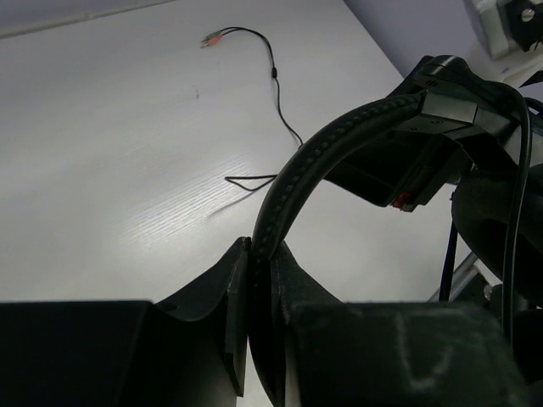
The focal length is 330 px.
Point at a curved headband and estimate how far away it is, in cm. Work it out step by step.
Location: (339, 136)
Endpoints: (253, 234), (396, 96)
Size in pixels = √((396 - 253)² + (234 - 96)²) = 199 px
Real size ≈ 7.5 cm
Depth = focal length × real size / size in pixels = 330 × 7.5 / 199 = 12.4 cm
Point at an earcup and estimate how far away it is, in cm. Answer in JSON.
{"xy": [496, 212], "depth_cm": 14.3}
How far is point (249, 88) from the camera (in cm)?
58.7
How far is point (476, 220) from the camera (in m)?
0.16
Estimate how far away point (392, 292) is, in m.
0.55
